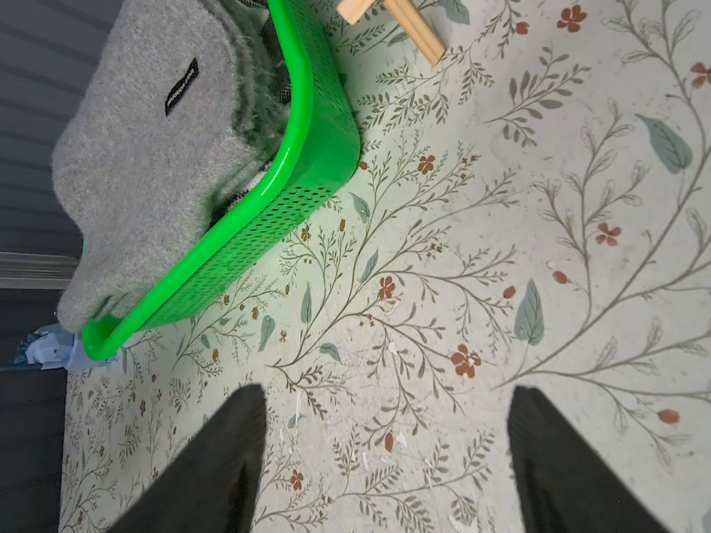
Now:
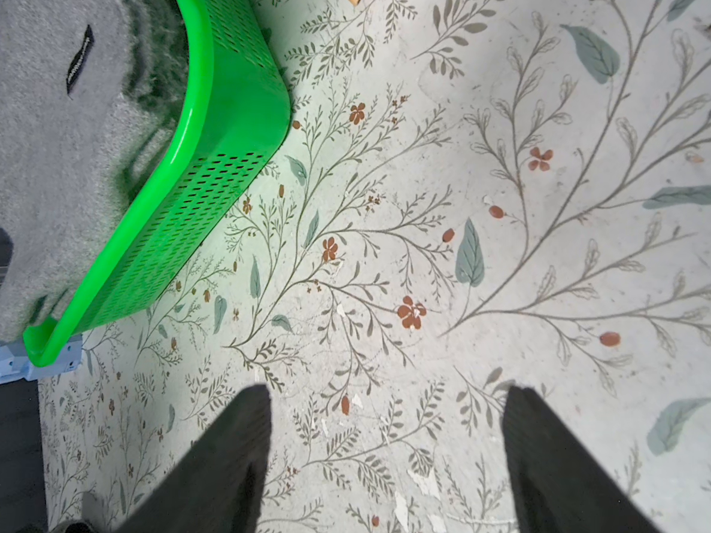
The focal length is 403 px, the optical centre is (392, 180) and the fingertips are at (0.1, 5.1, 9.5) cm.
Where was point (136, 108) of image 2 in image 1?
[241, 142]
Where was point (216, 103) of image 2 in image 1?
[308, 144]
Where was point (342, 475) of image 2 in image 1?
[379, 512]
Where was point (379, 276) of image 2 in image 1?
[435, 320]
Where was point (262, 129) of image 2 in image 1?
[334, 167]
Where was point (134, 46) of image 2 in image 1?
[240, 85]
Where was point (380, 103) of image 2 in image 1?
[450, 158]
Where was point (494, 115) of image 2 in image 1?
[564, 186]
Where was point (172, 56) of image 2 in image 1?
[270, 96]
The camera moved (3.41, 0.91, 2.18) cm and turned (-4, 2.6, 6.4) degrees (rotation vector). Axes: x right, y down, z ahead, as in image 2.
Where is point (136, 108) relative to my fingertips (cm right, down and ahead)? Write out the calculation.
In image 1: (241, 142)
Lens distortion: small
Corrected for the turn = (241, 142) rotated by (4, -2.6, -6.4) degrees = (214, 131)
Parallax in x = 214 - 136 = 78 px
Pixels from centre = 214 - 392 = -178 px
Depth = (focal length × move right - pixels from centre × move ahead) / parallax = (403 × 3.41 - (-178) × 2.18) / 78 = (1374.23 - (-388.04)) / 78 = 1762.27 / 78 = 22.6 cm
Right of the camera ≈ -14.4 cm
Down from the camera ≈ -3.7 cm
From the fingertips = (right, down, depth) - fingertips = (-14.4, -3.7, 22.6) - (0.1, 5.1, 9.5) = (-14.5, -8.8, 13.1) cm
Would closing now pinch that exact spot? no
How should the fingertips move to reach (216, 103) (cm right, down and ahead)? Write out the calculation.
In image 1: (308, 144)
Lens distortion: small
Corrected for the turn = (308, 144) rotated by (4, -2.6, -6.4) degrees = (283, 126)
Parallax in x = 283 - 216 = 67 px
Pixels from centre = 283 - 392 = -109 px
Depth = (focal length × move right - pixels from centre × move ahead) / parallax = (403 × 3.41 - (-109) × 2.18) / 67 = (1374.23 - (-237.62)) / 67 = 1611.85 / 67 = 24.1 cm
Right of the camera ≈ -10.5 cm
Down from the camera ≈ -4.3 cm
From the fingertips = (right, down, depth) - fingertips = (-10.5, -4.3, 24.1) - (0.1, 5.1, 9.5) = (-10.6, -9.4, 14.6) cm
Would closing now pinch that exact spot? no
